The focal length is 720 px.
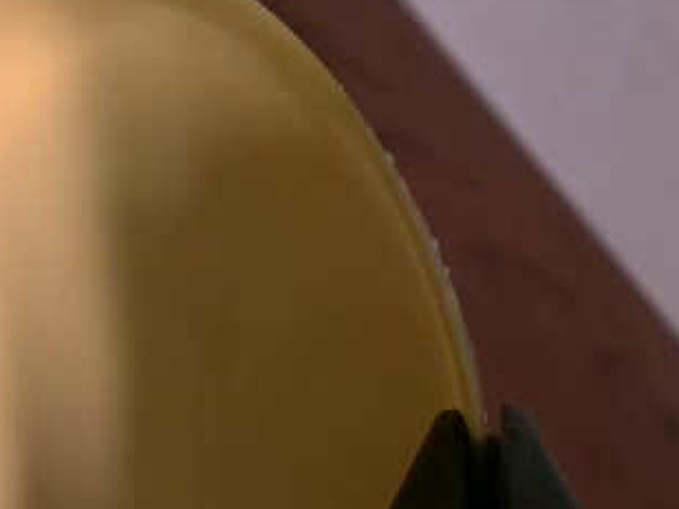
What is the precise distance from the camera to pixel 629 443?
1.661 feet

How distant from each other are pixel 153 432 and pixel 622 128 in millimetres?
408

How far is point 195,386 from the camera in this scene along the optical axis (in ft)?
0.472

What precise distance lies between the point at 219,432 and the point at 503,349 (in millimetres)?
342

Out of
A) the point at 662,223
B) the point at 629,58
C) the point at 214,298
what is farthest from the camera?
the point at 662,223

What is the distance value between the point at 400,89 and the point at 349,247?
35.1cm

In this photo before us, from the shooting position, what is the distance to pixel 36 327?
163 millimetres

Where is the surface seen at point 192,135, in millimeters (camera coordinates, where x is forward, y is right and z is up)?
(144, -28, 23)

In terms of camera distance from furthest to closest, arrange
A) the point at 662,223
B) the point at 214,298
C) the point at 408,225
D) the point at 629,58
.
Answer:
the point at 662,223
the point at 629,58
the point at 214,298
the point at 408,225

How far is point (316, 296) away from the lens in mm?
130

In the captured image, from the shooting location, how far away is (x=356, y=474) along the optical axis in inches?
4.92

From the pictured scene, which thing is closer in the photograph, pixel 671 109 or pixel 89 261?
pixel 89 261

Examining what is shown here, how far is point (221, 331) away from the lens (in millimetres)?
141

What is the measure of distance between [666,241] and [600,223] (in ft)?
0.169

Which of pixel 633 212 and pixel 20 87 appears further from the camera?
pixel 633 212

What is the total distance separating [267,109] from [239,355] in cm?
4.6

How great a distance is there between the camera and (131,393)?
0.497 feet

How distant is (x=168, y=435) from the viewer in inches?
5.78

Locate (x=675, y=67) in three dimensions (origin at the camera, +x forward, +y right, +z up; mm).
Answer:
(413, 210, 117)

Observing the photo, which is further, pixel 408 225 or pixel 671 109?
pixel 671 109

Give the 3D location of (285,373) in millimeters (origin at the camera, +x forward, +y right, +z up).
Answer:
(134, -9, -21)

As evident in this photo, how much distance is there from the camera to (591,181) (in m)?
0.509
